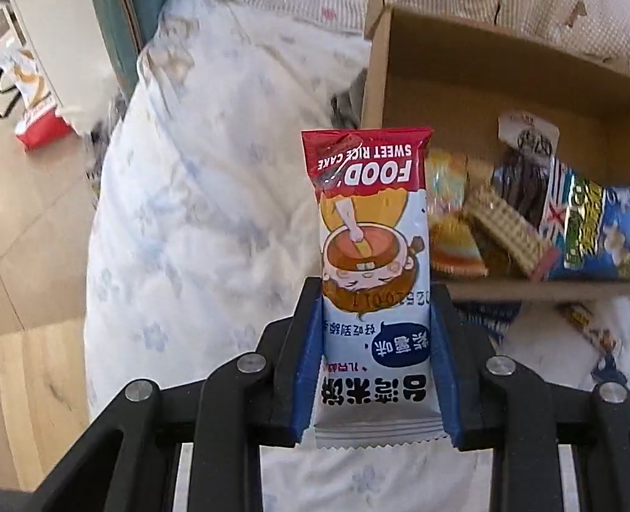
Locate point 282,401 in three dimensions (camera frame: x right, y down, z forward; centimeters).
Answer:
(-0.8, 3.2, 7.8)

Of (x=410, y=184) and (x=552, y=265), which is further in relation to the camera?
(x=552, y=265)

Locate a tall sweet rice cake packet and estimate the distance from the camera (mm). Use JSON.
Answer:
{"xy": [372, 233], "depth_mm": 109}

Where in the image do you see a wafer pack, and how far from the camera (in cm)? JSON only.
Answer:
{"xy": [513, 233], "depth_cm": 27.4}

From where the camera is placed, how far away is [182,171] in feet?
1.087

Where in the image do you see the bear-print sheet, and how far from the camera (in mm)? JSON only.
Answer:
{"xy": [200, 203], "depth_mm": 322}

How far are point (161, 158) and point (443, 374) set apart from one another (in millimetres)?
335

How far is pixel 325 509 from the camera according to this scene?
226 mm

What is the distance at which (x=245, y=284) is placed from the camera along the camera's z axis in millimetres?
294

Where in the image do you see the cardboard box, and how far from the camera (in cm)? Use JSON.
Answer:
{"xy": [519, 61], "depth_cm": 23.4}

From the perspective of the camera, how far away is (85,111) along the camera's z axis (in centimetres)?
71.0

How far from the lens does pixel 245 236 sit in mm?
312

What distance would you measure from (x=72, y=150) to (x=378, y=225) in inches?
43.33

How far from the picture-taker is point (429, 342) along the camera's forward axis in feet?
0.345

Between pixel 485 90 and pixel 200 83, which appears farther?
pixel 200 83

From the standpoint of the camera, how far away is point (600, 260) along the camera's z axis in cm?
25.6

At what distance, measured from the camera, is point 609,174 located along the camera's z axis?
30.3cm

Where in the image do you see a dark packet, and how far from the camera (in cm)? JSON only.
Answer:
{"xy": [526, 177], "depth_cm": 29.4}

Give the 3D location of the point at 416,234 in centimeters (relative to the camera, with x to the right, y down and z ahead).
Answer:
(2.9, -0.6, 10.7)

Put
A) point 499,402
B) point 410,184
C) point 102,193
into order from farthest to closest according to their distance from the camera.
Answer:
point 102,193, point 410,184, point 499,402

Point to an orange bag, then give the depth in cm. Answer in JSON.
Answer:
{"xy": [451, 233], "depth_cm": 24.2}

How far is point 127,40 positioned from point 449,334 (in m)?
0.521

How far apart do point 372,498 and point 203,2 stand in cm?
60.0
